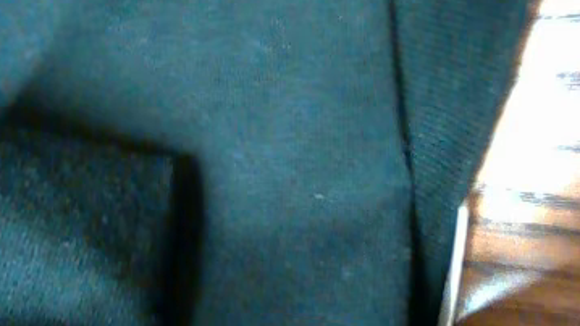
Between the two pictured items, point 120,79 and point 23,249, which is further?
point 120,79

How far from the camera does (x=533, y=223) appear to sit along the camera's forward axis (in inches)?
3.32

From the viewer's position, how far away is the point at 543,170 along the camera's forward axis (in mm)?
81

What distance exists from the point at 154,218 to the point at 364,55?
4.3cm

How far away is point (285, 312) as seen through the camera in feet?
0.30

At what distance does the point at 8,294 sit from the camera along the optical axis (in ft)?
0.23

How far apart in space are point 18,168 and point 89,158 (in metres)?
0.01

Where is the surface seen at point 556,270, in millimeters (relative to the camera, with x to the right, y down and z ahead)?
(42, 17, 85)

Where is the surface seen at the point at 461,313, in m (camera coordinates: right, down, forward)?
(0.030, 0.027, 0.094)

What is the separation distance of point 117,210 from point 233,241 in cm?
2.2

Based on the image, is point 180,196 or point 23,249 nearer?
point 23,249

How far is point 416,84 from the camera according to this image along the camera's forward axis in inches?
3.17

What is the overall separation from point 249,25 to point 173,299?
0.164 ft

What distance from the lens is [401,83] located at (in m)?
0.08

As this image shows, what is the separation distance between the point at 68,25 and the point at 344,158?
5.6 centimetres

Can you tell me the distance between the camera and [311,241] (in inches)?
3.53

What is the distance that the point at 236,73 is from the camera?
8.7 cm

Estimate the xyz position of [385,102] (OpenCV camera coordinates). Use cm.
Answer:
(1.4, -0.9, 8.1)

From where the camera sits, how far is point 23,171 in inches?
3.05
